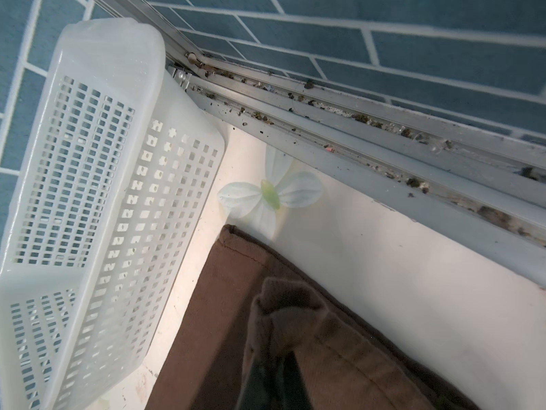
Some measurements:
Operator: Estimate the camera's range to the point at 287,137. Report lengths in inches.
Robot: 9 inches
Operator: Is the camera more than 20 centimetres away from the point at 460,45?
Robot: No
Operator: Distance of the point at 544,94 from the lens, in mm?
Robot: 120 millimetres
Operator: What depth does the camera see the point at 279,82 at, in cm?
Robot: 29 centimetres
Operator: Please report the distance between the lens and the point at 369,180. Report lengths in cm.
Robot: 18 centimetres
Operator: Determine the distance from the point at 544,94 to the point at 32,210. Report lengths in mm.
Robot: 500 millimetres
